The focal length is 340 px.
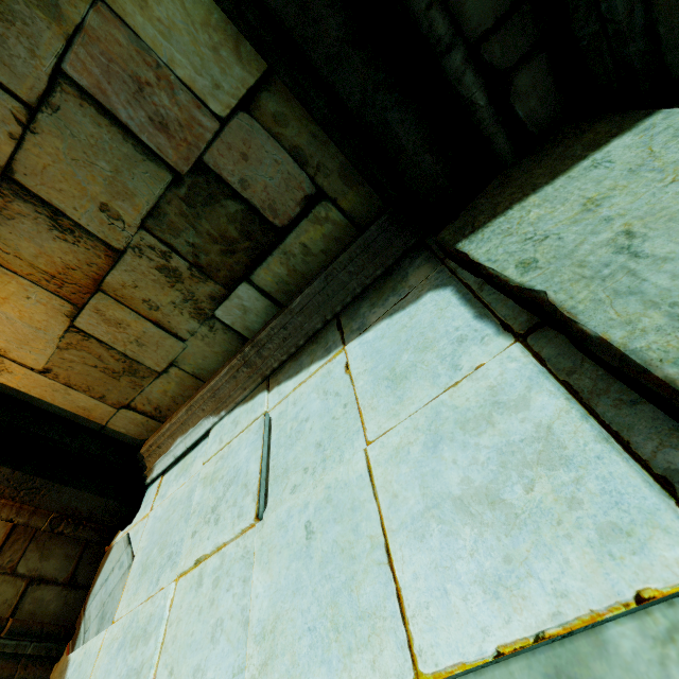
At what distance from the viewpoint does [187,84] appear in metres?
1.90

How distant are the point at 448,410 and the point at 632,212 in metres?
0.91

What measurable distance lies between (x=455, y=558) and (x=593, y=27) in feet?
6.73

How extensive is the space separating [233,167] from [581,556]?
2.45 meters

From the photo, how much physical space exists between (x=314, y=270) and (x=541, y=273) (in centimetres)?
169

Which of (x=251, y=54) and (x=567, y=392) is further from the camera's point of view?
(x=251, y=54)

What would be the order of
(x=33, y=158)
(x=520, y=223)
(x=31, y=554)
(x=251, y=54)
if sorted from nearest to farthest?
(x=520, y=223), (x=251, y=54), (x=33, y=158), (x=31, y=554)

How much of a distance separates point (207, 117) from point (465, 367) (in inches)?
79.3

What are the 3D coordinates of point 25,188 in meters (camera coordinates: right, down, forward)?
(-1.92, -0.93, 2.08)

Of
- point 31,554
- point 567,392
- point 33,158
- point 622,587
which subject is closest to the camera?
point 622,587

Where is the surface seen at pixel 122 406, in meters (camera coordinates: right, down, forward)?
(-2.00, 0.62, 3.13)

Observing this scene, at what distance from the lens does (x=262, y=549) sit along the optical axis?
1.67 metres

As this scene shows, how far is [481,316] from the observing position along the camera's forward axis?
1546mm

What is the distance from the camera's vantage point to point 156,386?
3.05 metres

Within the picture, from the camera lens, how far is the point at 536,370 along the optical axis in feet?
3.92

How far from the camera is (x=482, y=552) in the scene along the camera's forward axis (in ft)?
3.28

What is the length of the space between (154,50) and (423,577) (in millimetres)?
2708

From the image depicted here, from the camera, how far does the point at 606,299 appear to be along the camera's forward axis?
1.01 metres

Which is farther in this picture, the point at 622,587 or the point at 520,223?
the point at 520,223

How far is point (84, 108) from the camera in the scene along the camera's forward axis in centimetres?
190

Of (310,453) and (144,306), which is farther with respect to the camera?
(144,306)

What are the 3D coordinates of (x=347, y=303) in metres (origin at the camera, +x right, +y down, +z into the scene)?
(0.06, -0.26, 2.46)

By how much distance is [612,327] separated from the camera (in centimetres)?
95
